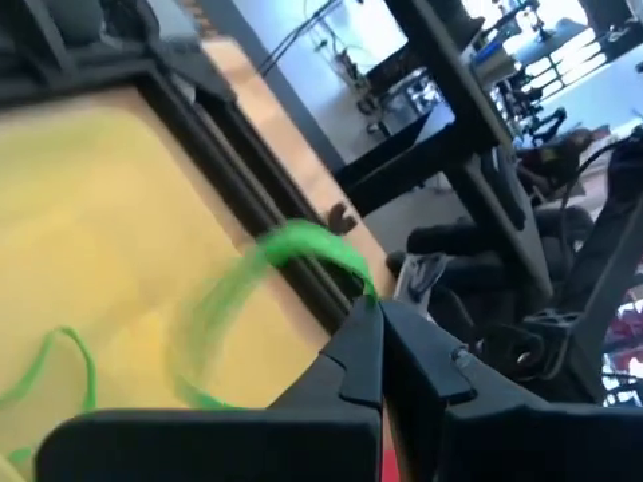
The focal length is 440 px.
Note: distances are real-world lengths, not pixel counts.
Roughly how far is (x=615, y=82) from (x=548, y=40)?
0.708 m

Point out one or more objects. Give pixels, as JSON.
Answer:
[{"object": "thin green rubber band", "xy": [296, 241]}]

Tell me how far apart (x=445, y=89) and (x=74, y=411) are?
800 millimetres

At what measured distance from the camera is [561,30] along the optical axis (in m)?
3.175

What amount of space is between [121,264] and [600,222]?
41.0 centimetres

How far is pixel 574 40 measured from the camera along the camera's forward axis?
333.3cm

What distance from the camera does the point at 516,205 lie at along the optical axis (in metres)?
0.933

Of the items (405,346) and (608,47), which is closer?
(405,346)

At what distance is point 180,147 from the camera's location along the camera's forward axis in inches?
12.62

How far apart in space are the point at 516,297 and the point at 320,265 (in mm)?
806

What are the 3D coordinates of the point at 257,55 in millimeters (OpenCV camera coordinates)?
(-363, -1061, 2496)

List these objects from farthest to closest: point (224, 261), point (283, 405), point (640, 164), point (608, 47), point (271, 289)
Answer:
point (608, 47), point (640, 164), point (271, 289), point (224, 261), point (283, 405)

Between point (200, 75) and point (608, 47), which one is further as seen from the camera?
point (608, 47)

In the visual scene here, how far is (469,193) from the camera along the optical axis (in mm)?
896

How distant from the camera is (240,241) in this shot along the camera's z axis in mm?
328

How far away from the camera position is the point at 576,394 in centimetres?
32.1

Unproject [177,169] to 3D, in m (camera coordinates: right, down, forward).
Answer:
(-0.102, -0.051, 0.310)

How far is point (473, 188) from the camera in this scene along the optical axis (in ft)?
2.902
